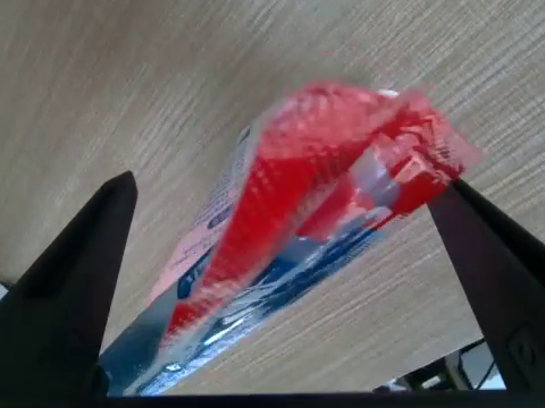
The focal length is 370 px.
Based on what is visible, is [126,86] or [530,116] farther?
[126,86]

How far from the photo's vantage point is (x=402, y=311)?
0.23m

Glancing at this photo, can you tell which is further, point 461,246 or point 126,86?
point 126,86

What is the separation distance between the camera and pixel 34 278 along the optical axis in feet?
0.24

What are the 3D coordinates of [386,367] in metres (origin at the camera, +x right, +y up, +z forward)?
(0.076, -0.110, 0.251)

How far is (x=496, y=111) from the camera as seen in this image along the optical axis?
18.3cm

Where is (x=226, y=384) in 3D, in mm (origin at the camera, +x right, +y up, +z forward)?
(-37, -144, 291)

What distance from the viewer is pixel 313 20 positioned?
0.19 meters

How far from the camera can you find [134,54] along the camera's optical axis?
214 millimetres

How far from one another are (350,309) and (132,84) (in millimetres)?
198

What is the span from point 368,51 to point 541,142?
0.308 ft

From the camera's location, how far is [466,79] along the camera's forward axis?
181 mm

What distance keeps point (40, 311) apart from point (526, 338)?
3.91 inches

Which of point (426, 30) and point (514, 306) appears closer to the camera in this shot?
point (514, 306)

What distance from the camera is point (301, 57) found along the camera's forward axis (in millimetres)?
193

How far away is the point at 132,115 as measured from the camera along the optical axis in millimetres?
228

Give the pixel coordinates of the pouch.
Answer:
(328, 227)
